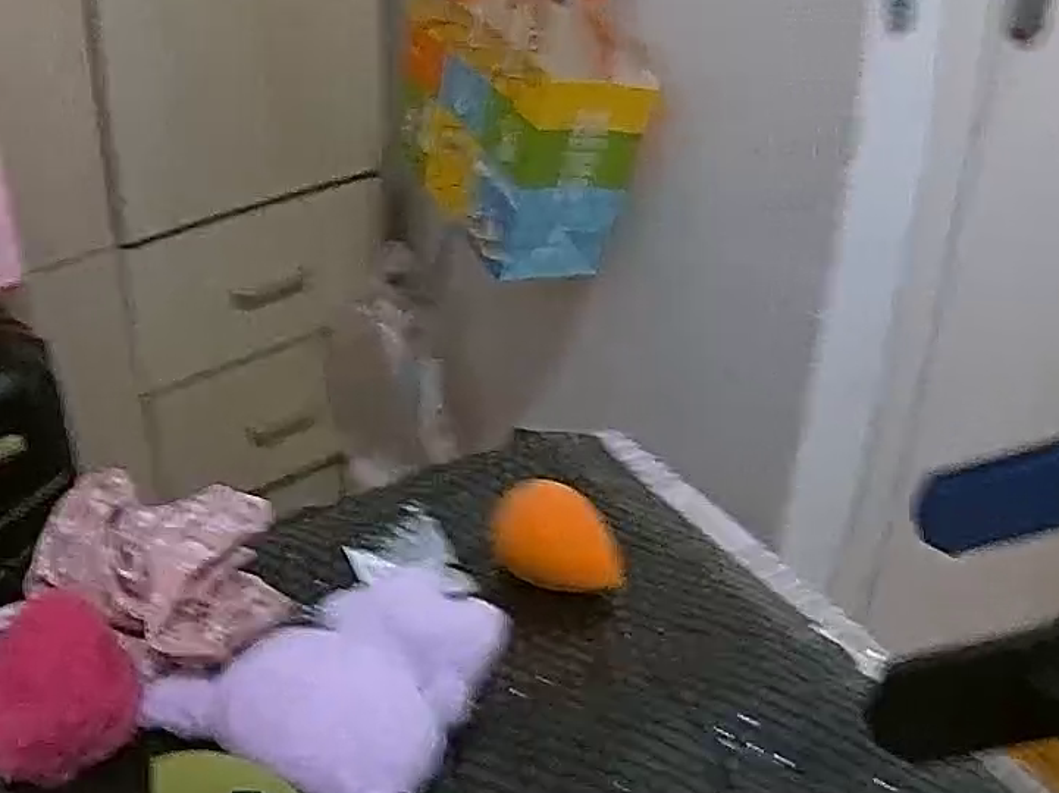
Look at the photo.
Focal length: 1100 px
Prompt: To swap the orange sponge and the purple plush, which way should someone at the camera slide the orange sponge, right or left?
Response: left

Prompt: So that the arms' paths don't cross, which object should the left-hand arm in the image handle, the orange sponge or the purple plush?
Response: the purple plush

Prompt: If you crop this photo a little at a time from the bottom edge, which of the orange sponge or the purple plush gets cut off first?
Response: the purple plush

